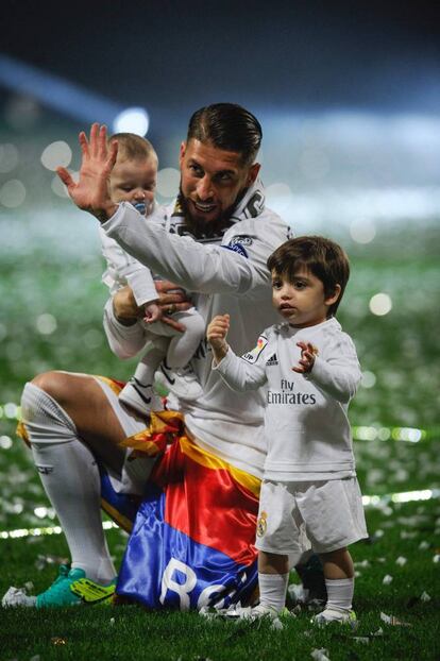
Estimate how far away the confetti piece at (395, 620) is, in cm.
883.6
